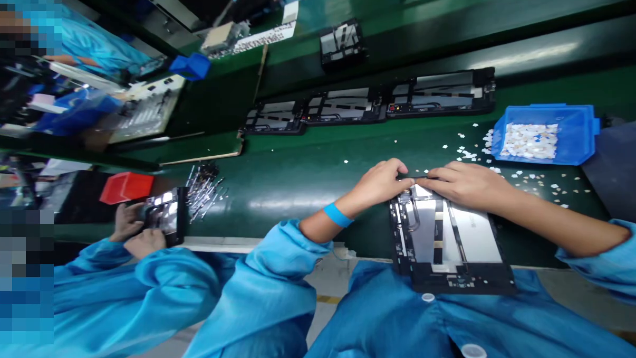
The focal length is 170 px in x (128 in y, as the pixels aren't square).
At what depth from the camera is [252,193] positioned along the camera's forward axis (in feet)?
1.907

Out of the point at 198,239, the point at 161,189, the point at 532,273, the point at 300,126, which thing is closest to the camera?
the point at 532,273

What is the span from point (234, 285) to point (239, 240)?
1.052 feet

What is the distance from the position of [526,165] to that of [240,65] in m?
1.094

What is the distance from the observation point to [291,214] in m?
0.488

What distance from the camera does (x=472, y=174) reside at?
20.1 centimetres

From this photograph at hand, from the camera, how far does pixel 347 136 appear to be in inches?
18.41

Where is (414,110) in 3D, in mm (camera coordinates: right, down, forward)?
(236, -225, 369)

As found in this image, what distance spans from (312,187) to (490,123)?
47.7 centimetres

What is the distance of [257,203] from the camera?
55.7 cm

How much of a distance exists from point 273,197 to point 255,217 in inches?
3.49

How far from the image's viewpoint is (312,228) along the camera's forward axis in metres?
0.272

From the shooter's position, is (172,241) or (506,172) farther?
(172,241)

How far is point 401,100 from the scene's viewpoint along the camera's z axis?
0.391 meters

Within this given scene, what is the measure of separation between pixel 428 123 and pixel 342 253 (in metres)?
0.460

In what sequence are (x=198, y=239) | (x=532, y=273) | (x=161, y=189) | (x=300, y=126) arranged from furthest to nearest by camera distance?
(x=161, y=189) → (x=198, y=239) → (x=300, y=126) → (x=532, y=273)

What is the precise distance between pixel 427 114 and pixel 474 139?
5.51 inches

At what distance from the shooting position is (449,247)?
0.238 meters

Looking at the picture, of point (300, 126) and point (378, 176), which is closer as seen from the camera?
point (378, 176)

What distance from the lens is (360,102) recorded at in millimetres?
452

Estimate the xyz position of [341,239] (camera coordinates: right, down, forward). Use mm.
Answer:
(58, 191, 403)

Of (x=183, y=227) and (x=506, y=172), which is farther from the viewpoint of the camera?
(x=183, y=227)

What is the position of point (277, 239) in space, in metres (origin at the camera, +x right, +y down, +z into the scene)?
(-0.056, 0.122, 0.281)
